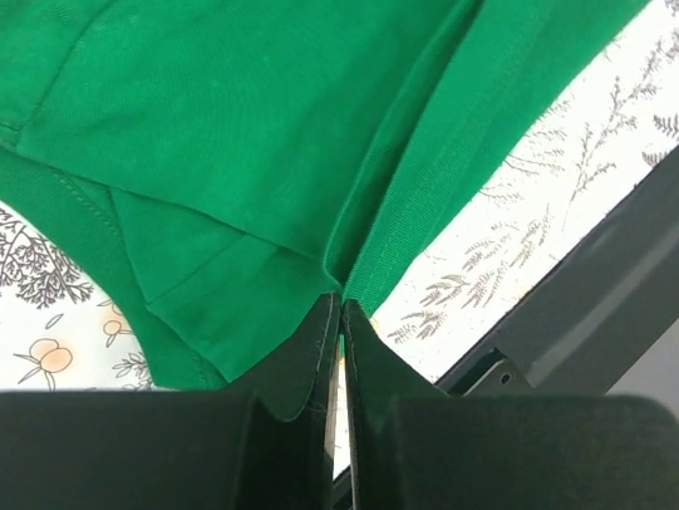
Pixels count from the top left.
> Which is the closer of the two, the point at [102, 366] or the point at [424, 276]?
point at [102, 366]
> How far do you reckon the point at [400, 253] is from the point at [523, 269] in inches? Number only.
4.1
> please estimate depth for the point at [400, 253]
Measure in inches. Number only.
7.5
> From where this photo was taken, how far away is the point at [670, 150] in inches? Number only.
11.0
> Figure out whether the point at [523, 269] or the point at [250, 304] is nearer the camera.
point at [250, 304]
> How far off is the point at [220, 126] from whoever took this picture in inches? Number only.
6.5
